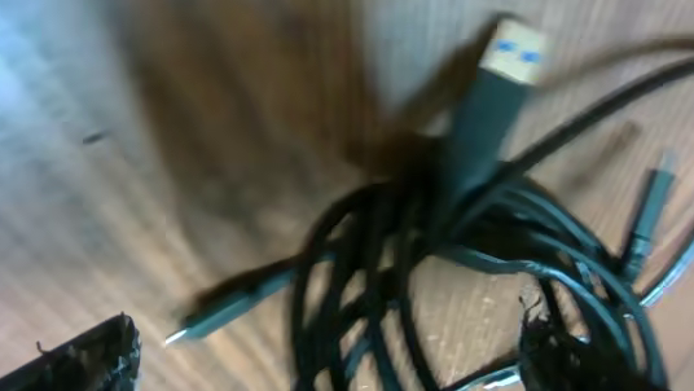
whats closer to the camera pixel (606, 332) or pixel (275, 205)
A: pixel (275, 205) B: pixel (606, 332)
A
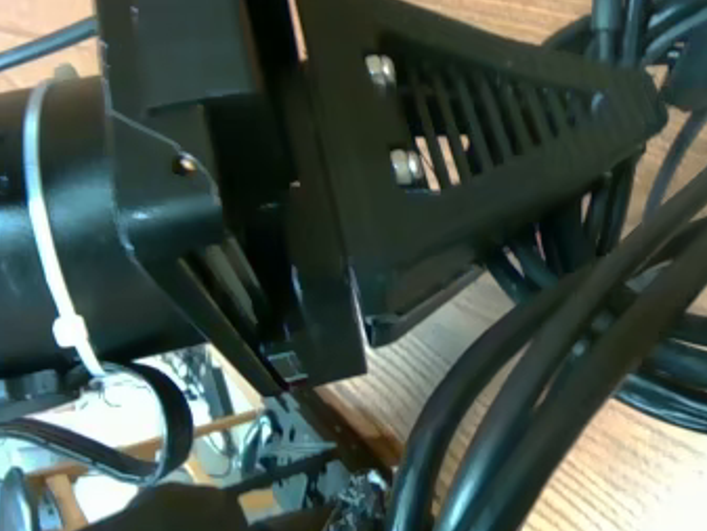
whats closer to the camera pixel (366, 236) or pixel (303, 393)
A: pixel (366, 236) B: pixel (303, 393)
A
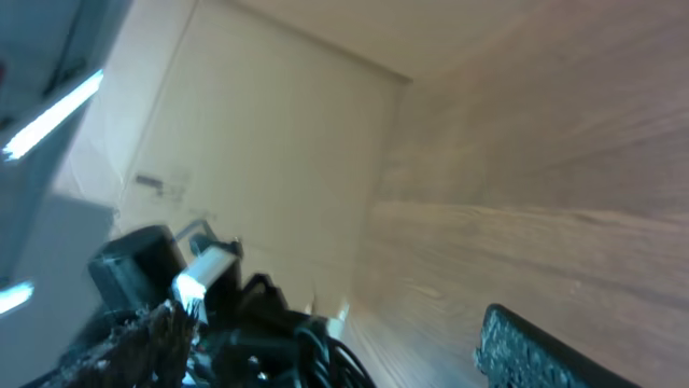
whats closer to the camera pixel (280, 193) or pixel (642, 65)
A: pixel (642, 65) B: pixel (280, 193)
A
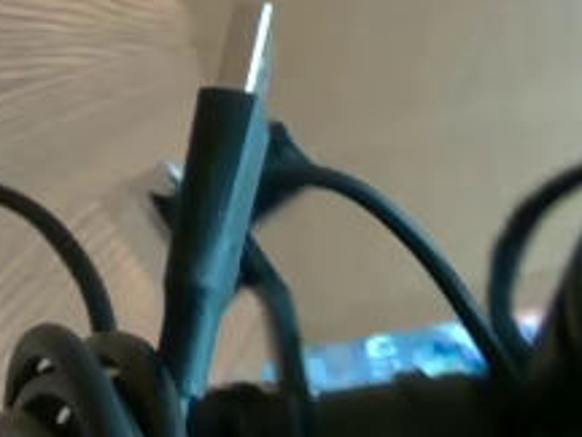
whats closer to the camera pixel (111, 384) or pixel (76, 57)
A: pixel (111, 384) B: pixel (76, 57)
A
